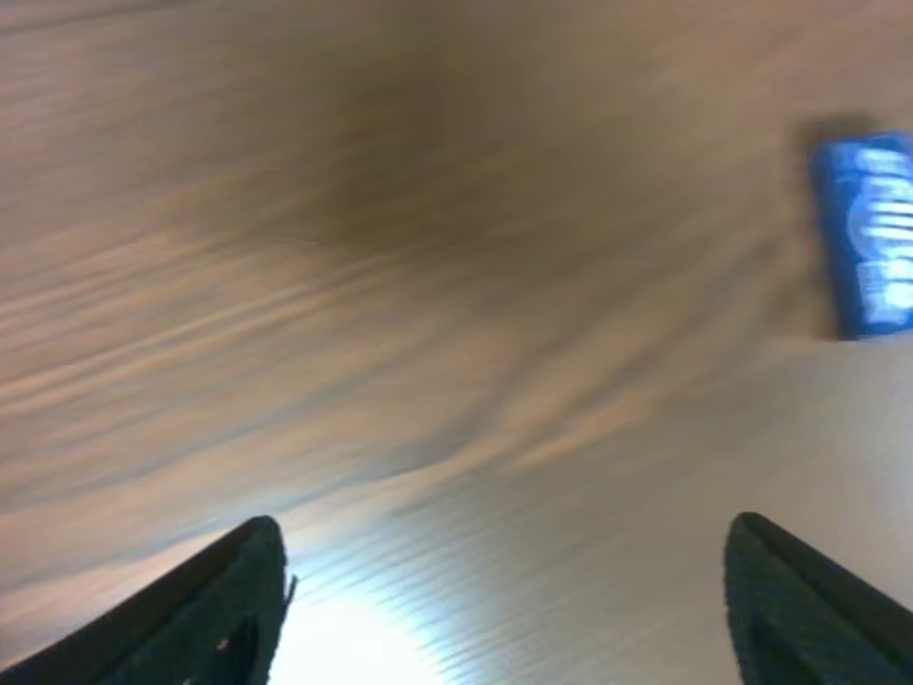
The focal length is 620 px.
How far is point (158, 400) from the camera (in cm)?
20.4
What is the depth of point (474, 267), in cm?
22.5
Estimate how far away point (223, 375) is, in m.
0.208
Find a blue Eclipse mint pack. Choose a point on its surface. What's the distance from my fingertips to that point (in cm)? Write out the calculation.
Where the fingertips would meet: at (495, 566), depth ≈ 9.5 cm
Blue Eclipse mint pack: at (872, 170), depth ≈ 23.1 cm
Ahead = object depth - fingertip depth = 23.1 - 9.5 = 13.6 cm
Right of the fingertips ≈ 14.2 cm
Down from the fingertips ≈ -9.9 cm
Total distance = sqrt(ahead^2 + right^2 + down^2) = sqrt(13.6^2 + 14.2^2 + (-9.9)^2) = 22.0 cm
